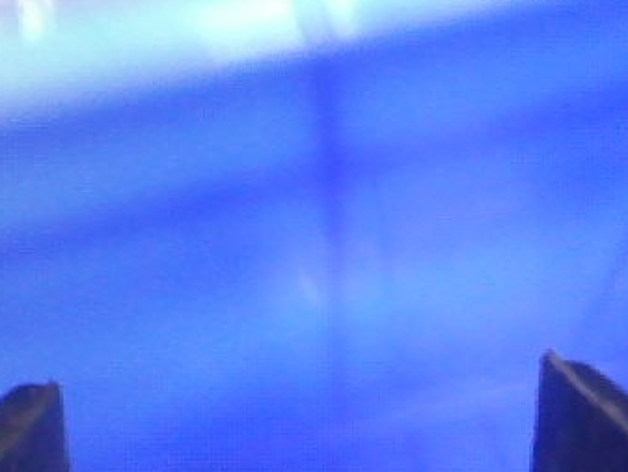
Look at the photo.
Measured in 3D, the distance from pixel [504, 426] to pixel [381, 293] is 8.8 cm.
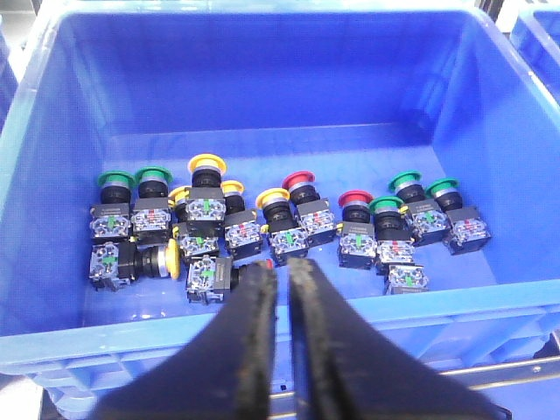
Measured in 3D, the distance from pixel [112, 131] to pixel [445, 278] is 39.8 cm.
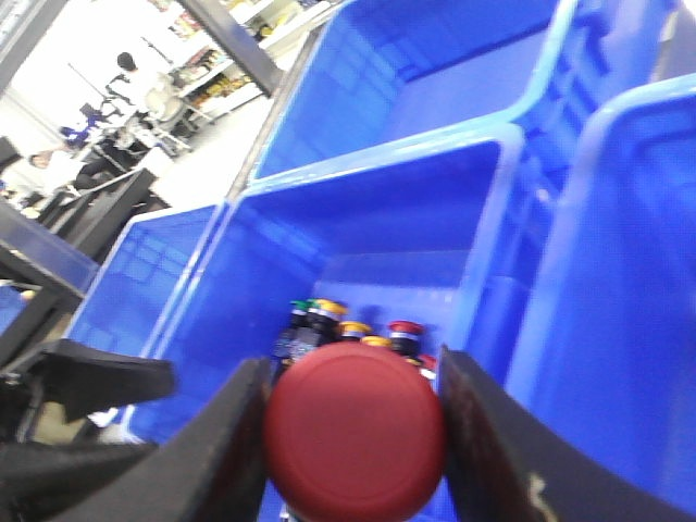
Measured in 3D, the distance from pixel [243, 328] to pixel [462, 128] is 41.3 cm.
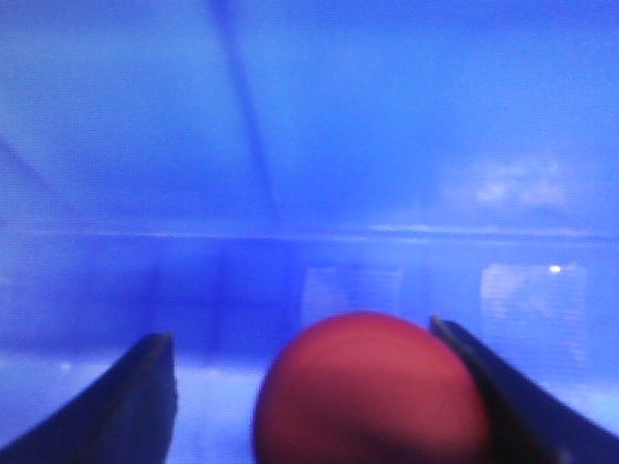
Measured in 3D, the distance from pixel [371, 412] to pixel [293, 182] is 6.5 cm.
